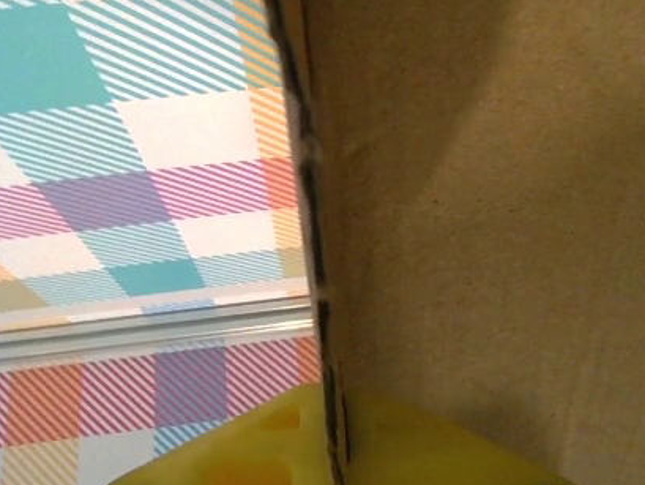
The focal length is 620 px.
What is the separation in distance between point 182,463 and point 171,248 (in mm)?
551

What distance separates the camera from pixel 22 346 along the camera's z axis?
2.512ft

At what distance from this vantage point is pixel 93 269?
0.628 meters

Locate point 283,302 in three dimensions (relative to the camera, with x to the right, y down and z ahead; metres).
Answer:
(-0.049, 0.073, 0.781)

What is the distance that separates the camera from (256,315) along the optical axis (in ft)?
2.563

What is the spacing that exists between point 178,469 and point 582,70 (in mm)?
98

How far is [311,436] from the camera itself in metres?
0.079

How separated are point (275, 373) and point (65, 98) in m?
0.471

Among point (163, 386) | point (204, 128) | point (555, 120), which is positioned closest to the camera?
point (555, 120)

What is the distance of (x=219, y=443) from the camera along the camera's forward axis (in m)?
0.077

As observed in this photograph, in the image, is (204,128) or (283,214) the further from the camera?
(283,214)

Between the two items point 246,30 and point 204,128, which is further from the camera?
point 204,128

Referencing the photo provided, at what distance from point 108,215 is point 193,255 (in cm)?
11.7

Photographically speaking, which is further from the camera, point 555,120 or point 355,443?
point 555,120

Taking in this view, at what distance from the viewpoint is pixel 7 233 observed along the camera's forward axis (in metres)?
0.539

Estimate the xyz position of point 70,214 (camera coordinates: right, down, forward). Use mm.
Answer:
(-212, -24, 521)

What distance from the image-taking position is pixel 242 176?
49.8 centimetres

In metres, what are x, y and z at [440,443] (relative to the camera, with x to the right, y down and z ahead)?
(0.014, 0.024, 0.076)

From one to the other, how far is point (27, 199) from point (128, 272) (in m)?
0.171

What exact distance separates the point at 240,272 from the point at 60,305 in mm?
211

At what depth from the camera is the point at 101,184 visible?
0.484 meters

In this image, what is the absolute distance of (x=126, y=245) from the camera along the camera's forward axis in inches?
23.28

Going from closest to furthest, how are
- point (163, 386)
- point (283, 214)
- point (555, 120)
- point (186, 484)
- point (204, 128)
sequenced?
point (186, 484), point (555, 120), point (204, 128), point (283, 214), point (163, 386)
